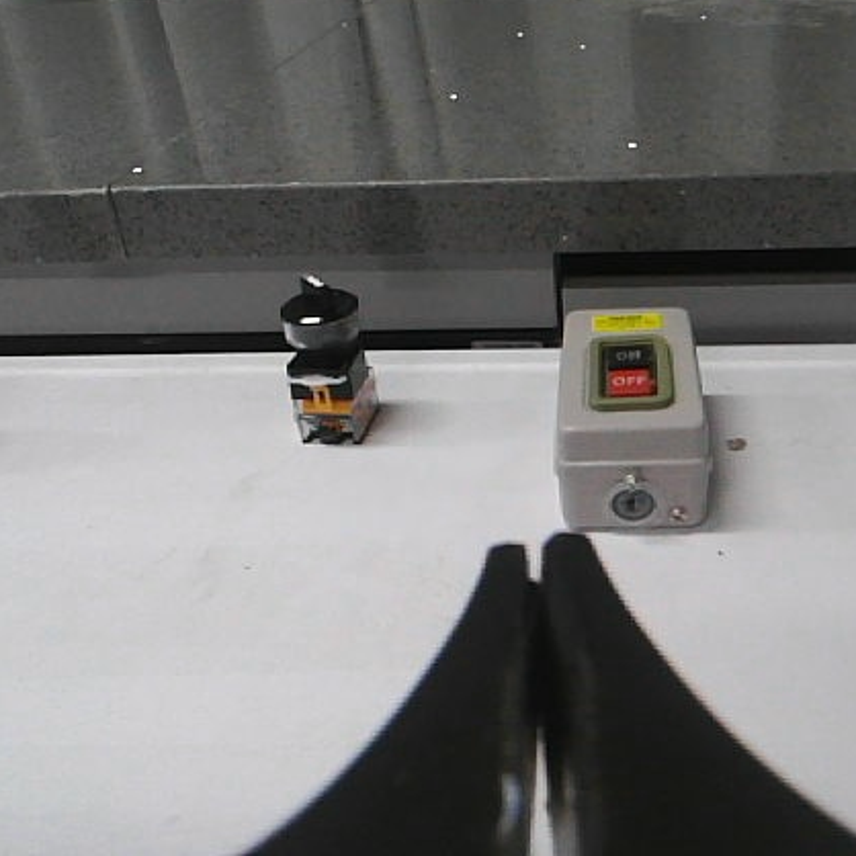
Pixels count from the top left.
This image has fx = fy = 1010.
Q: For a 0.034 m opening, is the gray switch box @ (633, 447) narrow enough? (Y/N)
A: N
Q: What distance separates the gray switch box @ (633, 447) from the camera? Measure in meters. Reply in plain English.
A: It's about 0.376 m away.
